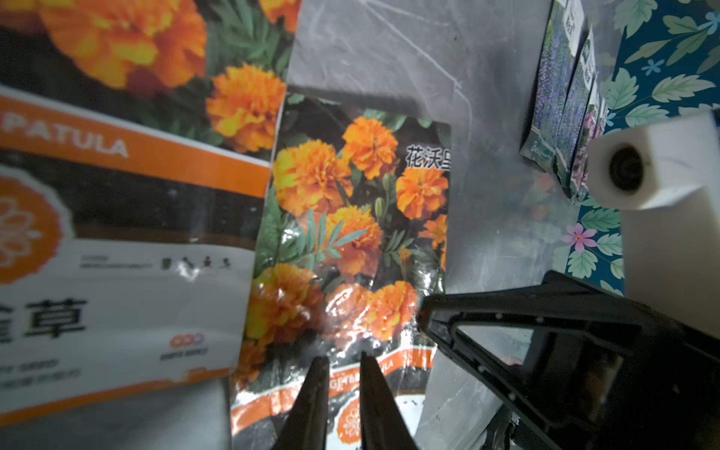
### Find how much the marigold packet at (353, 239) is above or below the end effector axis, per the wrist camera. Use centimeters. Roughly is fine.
4 centimeters up

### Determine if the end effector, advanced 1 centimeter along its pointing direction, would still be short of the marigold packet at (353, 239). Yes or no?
yes

